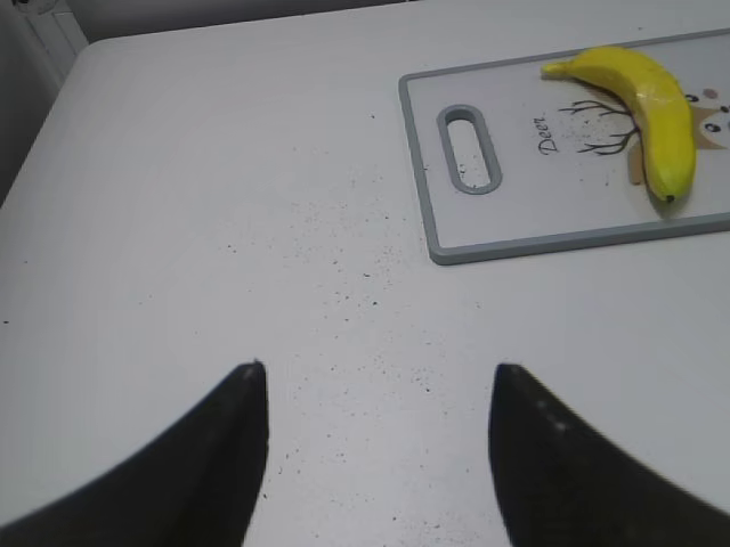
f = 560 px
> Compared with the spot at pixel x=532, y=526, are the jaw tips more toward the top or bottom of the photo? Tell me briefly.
The jaw tips are closer to the top edge than the spot at pixel x=532, y=526.
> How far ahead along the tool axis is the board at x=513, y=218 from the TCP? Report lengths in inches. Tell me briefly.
Around 11.9 in to go.
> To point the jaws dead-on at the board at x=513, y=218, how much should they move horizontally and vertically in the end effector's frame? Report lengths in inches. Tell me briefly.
Go 4.1 in right and 1.8 in down.
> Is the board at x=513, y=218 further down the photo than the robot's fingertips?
No.
